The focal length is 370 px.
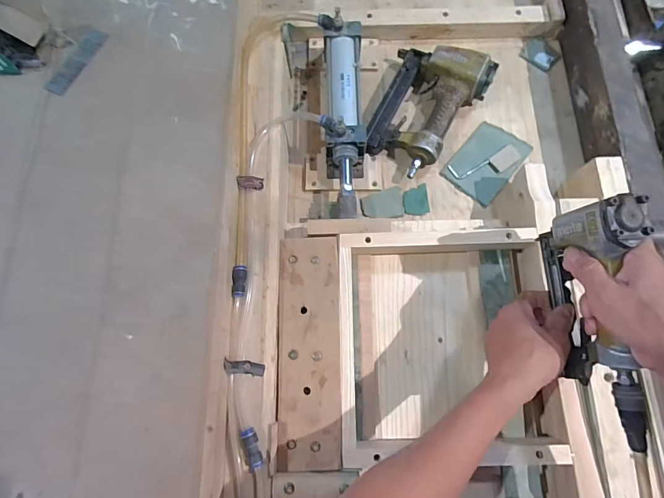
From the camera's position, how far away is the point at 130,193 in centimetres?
42.8

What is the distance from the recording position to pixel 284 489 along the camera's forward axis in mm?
416

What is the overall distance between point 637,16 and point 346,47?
538 mm

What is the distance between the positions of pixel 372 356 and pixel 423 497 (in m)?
0.208

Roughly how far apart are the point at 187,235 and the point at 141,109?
0.184 m

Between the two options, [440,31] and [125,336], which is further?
[440,31]

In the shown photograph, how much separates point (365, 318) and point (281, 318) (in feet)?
0.400

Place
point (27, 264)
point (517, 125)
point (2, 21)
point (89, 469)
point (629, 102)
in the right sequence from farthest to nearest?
point (517, 125)
point (629, 102)
point (2, 21)
point (27, 264)
point (89, 469)

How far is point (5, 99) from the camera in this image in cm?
47.5

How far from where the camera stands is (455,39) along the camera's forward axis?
0.658 meters

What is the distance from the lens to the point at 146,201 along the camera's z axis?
0.420m

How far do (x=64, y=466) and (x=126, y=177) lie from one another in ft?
0.997

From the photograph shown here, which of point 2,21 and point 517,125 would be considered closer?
point 2,21

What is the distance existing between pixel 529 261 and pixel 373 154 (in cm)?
28.7

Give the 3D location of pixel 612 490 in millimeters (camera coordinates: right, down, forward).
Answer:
(320, 275, 423)

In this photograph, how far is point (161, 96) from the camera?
0.466 m

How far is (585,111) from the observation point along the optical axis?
0.597 m

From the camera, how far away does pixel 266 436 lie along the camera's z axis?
428 mm

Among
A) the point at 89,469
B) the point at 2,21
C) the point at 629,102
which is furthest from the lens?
the point at 629,102

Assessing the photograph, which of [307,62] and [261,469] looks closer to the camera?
[261,469]

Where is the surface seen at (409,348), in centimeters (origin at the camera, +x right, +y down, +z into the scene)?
(10.9, 13.9, 52.2)

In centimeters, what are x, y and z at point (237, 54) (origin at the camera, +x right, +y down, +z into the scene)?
(-13.2, -27.0, 51.6)

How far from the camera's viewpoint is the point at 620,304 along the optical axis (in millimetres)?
334
